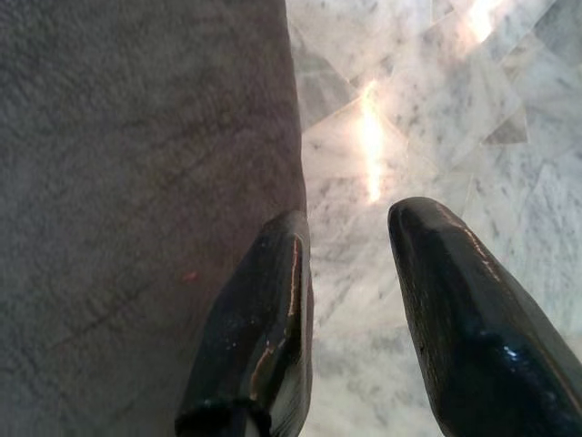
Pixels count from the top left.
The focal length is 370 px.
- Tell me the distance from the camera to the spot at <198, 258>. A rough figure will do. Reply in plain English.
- 5 inches, roughly.
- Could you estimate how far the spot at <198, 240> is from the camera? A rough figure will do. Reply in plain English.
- It's roughly 5 inches from the lens.
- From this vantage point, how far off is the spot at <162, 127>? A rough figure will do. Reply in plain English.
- I'd estimate 5 inches.
